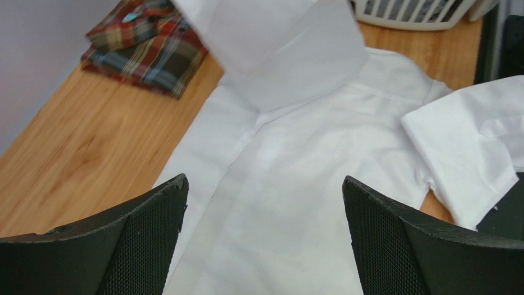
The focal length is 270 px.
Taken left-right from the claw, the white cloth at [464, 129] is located 29.0 cm to the right.
